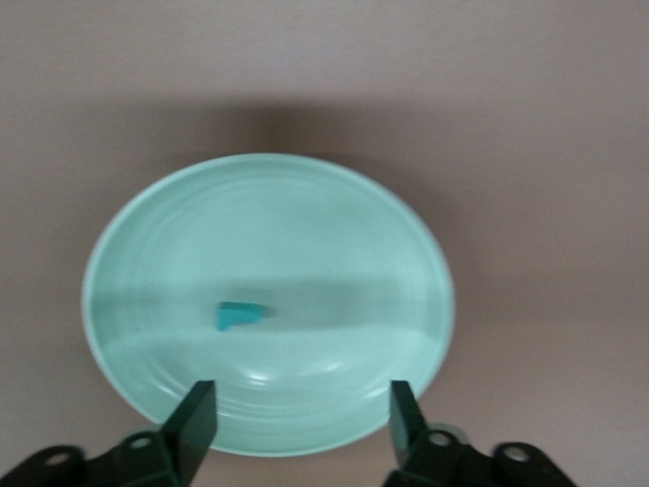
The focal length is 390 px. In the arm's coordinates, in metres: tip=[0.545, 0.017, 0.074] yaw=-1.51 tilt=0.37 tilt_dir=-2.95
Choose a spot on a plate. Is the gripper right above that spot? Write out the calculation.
Plate: pixel (274, 276)
Going straight down, the gripper lands at: (303, 293)
Gap right in the picture ~ -0.016 m
Gap up in the picture ~ 0.012 m
Picture right, in the arm's axes = (cos(yaw), sin(yaw)) = (cos(-1.51), sin(-1.51)) = (0.061, -0.998)
Picture up, in the arm's axes = (-sin(yaw), cos(yaw)) = (0.998, 0.061)
Move = gap right * picture right + gap up * picture up = -0.016 * (0.061, -0.998) + 0.012 * (0.998, 0.061) = (0.011, 0.017) m
Goal = tip + move = (0.545, 0.017) + (0.011, 0.017) = (0.556, 0.034) m
Distance to move = sqrt(0.011**2 + 0.017**2) = 0.02025 m
Lined up (within 0.02 m)? 0.02025 >= 0.02, so no
